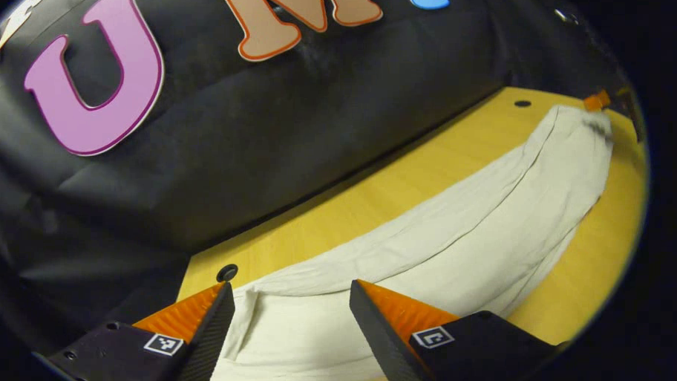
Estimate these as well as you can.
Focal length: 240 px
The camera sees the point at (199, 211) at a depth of 43.0 cm.
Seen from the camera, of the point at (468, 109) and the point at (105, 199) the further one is the point at (468, 109).
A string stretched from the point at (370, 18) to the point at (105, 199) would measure 69.2 cm.
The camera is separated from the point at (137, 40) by 20.3 cm.
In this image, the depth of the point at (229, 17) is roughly 26.2 cm.
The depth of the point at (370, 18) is 37.0 cm.
